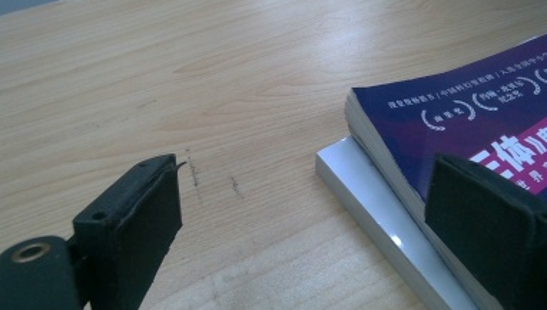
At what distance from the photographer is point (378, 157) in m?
0.154

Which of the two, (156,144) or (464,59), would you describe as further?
(464,59)

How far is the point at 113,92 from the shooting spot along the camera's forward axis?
233mm

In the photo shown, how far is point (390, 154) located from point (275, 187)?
64mm

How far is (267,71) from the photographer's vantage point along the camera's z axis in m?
0.236

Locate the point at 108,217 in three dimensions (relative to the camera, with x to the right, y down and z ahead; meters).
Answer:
(-0.034, 0.013, 0.064)

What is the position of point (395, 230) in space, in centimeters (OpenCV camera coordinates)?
(5.5, 3.4, 13.9)

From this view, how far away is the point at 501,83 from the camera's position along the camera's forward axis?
17.8 cm

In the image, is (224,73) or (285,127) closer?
(285,127)

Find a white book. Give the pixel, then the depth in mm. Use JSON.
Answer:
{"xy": [374, 203], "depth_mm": 148}

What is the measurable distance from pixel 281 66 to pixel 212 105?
0.062 m

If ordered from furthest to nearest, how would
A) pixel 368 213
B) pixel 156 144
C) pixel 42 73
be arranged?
1. pixel 42 73
2. pixel 156 144
3. pixel 368 213

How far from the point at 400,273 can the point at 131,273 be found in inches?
4.76

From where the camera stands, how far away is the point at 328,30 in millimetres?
261

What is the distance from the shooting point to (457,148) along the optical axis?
0.151 m

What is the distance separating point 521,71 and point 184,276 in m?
0.222

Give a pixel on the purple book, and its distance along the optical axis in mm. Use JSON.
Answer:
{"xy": [481, 115], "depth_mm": 164}

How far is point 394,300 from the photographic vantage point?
5.46 inches

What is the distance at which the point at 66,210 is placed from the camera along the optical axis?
17.6 cm
